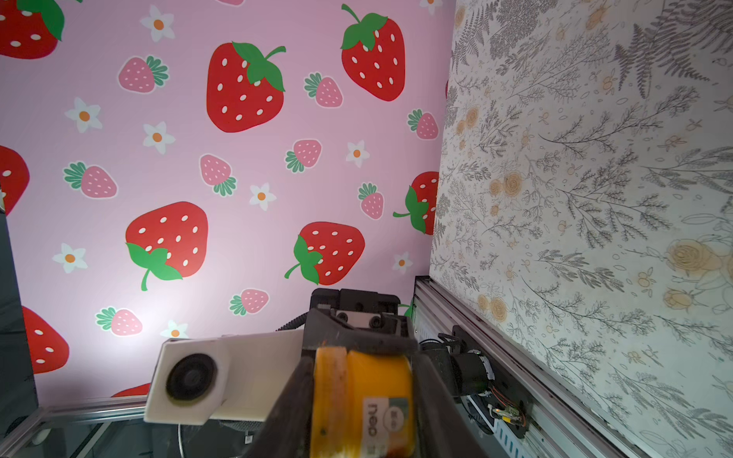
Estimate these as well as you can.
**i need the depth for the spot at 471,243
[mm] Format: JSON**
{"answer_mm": 539}

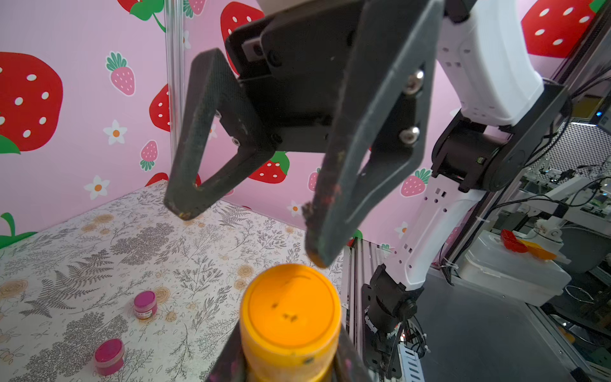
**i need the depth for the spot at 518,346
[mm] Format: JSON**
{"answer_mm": 511}

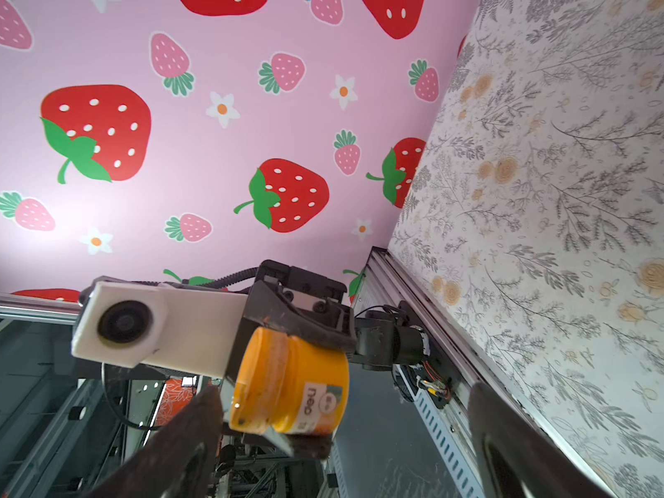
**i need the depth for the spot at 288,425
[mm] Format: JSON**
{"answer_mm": 93}

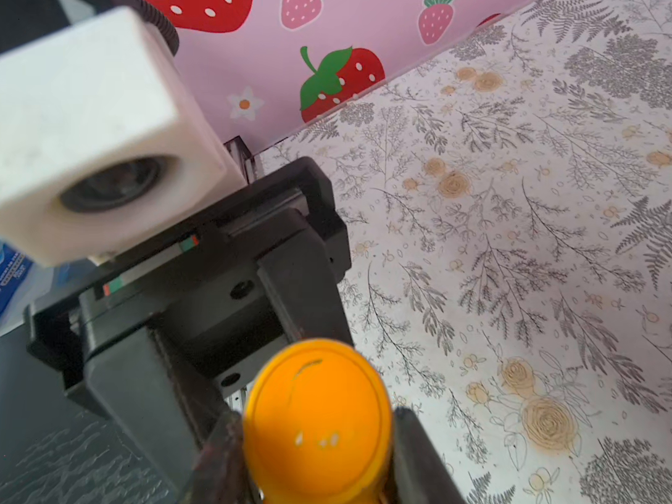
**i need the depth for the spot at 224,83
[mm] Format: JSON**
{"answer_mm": 663}

